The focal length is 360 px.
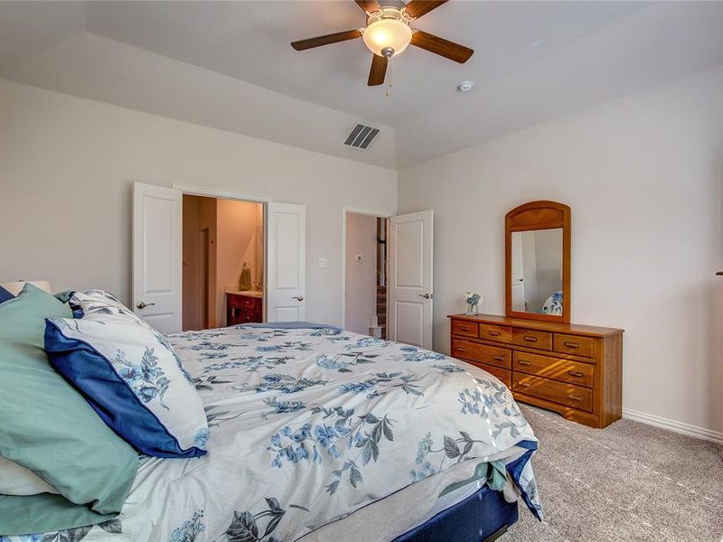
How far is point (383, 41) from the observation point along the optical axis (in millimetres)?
2185

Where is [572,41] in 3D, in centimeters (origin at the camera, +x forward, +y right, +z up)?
(283, 164, 179)

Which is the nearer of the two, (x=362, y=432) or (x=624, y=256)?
(x=362, y=432)

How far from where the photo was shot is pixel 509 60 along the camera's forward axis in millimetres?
3076

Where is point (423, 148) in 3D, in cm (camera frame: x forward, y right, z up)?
(461, 79, 155)

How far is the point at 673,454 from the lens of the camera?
7.87 feet

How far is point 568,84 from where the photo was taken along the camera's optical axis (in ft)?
10.4

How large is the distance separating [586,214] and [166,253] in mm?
3895

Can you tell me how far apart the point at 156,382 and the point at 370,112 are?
149 inches

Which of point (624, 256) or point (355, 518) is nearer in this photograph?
point (355, 518)

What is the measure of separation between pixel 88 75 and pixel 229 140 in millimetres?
1276

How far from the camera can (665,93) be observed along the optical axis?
287cm

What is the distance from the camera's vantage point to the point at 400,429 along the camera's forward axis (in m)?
1.21

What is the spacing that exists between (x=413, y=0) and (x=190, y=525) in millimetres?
2523

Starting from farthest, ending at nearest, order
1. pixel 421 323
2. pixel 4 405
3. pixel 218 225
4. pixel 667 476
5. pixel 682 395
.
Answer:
1. pixel 218 225
2. pixel 421 323
3. pixel 682 395
4. pixel 667 476
5. pixel 4 405

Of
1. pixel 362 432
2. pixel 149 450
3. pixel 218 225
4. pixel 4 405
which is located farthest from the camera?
pixel 218 225

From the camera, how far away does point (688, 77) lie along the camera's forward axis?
2762 millimetres

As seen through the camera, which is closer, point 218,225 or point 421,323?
point 421,323

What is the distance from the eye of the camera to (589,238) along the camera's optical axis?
330cm

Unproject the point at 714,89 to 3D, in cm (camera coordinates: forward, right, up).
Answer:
(266, 257, 132)

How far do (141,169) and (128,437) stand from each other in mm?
3216

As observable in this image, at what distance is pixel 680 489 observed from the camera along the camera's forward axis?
6.57 feet

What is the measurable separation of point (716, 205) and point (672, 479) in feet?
6.27
